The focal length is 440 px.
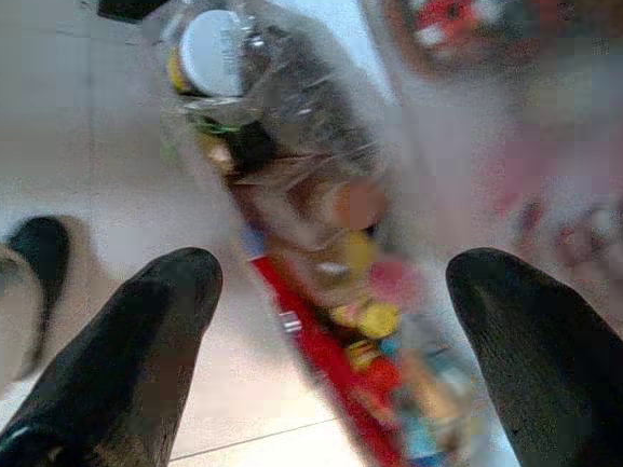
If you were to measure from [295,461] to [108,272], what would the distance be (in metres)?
0.40

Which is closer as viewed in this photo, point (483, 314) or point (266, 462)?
point (483, 314)

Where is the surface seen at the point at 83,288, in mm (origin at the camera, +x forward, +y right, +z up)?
(541, -286, -69)

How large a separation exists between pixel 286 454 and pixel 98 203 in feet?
1.49

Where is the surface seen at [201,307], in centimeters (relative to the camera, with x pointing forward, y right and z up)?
(8.8, -2.2, -1.5)

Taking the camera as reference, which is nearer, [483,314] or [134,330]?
[134,330]

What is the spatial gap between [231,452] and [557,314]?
2.130 ft

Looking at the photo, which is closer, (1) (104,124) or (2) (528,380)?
(2) (528,380)

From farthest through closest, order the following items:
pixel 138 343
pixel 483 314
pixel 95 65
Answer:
pixel 95 65 > pixel 483 314 > pixel 138 343

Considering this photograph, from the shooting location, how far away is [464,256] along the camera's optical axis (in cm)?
9.7

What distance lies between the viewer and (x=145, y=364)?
0.202ft

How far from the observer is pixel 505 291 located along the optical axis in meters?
0.08

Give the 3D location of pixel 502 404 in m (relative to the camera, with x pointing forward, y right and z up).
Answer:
(0.083, 0.035, -0.032)

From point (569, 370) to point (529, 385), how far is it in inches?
0.40

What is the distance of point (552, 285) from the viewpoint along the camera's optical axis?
3.05 inches

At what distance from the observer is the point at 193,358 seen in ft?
0.28

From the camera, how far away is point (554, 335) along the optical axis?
6.8 cm

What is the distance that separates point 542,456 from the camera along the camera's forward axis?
70 millimetres

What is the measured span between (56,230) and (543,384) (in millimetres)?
571

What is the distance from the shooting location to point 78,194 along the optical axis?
53.0cm

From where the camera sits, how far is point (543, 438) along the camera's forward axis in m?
0.07

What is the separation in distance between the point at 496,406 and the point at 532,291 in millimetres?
26

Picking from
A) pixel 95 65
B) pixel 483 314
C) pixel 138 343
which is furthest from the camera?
pixel 95 65
